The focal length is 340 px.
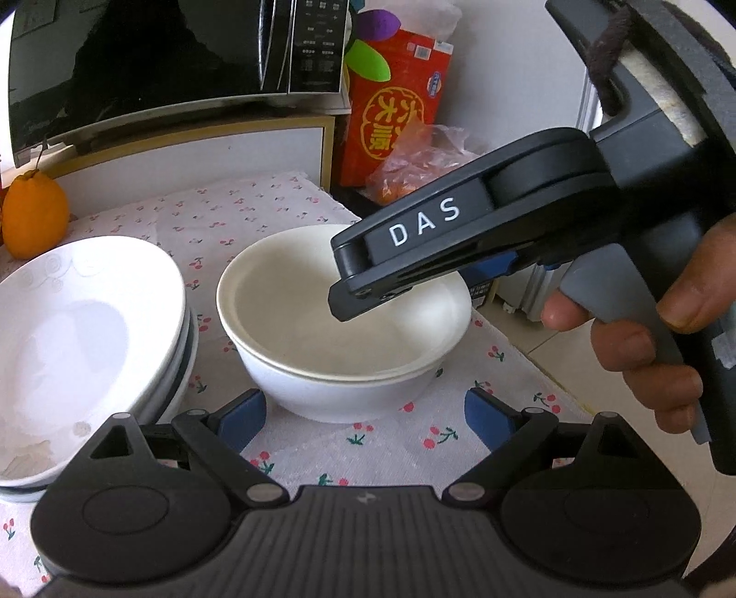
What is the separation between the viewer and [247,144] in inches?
16.79

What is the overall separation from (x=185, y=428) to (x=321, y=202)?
0.328m

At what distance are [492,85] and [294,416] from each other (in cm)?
77.3

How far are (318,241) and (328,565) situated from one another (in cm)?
16.7

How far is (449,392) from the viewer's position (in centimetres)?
18.1

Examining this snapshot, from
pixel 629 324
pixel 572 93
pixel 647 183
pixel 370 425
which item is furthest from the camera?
pixel 572 93

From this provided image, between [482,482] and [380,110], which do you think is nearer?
[482,482]

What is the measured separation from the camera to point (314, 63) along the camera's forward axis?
14.25 inches

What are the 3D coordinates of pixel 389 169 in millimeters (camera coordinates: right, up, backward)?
(47, 274, -621)

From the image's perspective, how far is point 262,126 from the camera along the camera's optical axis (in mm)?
423

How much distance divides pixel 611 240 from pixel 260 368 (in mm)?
137

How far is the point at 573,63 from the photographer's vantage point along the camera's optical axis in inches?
16.99

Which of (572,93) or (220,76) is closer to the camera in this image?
(220,76)

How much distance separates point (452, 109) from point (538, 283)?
46.1 centimetres

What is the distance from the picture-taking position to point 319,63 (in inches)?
14.35

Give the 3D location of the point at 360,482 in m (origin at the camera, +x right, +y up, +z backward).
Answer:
(-0.002, -0.074, -0.137)

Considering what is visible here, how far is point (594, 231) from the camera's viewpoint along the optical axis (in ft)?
0.291

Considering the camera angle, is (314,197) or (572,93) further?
(572,93)

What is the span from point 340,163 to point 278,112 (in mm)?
221

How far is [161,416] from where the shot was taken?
0.117 metres

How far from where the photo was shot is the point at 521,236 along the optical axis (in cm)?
8.9

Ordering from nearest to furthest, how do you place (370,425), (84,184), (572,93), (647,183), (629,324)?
(647,183) → (629,324) → (370,425) → (84,184) → (572,93)

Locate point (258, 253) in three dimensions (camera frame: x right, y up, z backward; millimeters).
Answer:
(-55, 30, -169)
